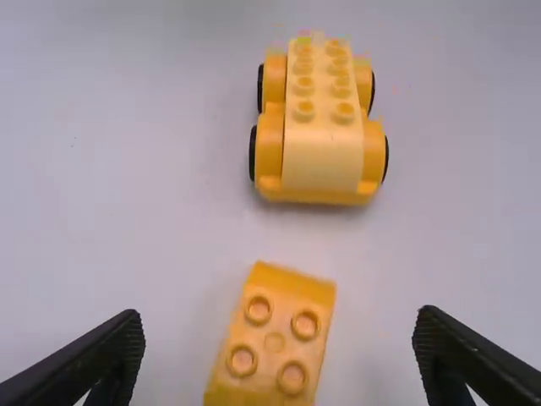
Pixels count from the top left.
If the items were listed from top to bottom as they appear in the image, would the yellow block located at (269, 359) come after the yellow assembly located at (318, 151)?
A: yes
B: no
A: yes
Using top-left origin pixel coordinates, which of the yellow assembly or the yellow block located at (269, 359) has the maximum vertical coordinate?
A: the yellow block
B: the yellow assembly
A: the yellow block
